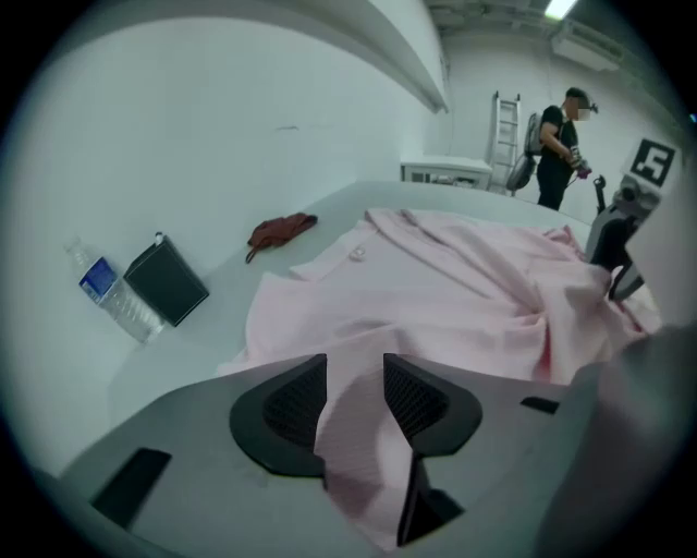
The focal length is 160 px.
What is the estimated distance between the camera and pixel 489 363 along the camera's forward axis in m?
0.11

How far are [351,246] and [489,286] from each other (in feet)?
0.67

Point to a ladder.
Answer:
[509,125]

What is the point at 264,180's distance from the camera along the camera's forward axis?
32.9 cm

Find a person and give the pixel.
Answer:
[561, 132]

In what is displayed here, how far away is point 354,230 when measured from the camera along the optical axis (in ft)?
0.98

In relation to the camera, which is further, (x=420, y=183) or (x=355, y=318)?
(x=420, y=183)

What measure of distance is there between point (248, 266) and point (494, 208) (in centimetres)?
58.3

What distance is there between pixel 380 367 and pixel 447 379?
85 millimetres

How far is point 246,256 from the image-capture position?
29.0 centimetres

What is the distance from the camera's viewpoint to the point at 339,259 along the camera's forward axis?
24.4 centimetres

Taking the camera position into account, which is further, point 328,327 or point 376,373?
point 328,327

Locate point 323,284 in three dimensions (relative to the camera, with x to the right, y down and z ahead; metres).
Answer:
(-0.036, 0.009, 0.210)

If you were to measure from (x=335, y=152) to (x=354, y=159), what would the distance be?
120mm

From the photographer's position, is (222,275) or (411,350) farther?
(222,275)

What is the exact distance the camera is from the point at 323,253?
0.848 feet

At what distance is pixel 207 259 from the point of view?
0.28m

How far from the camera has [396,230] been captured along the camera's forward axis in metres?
0.28

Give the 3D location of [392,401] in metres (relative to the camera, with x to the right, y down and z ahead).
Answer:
(0.024, 0.073, 0.082)
